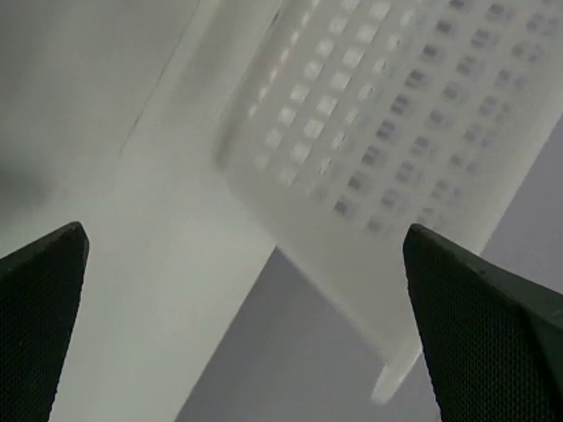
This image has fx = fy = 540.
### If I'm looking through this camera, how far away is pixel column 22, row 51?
11.9 cm

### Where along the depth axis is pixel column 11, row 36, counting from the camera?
11.4 cm

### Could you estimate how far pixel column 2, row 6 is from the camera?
10.8 cm

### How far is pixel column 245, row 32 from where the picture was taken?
19.9 cm

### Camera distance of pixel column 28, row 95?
12.7 cm

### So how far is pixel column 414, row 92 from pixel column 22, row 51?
12.9 cm

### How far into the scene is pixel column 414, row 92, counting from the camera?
19.0 cm

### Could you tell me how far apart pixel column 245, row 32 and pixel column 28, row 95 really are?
9.6 cm

